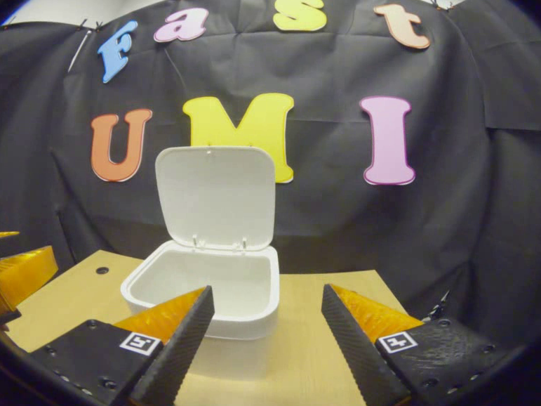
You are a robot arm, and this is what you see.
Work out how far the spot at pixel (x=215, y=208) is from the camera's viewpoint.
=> 34.6 centimetres.
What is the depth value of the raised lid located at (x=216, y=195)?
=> 33.9 centimetres.
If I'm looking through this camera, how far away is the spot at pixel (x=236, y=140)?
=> 62.3 centimetres.
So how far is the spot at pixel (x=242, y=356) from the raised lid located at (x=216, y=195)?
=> 27.3 centimetres.
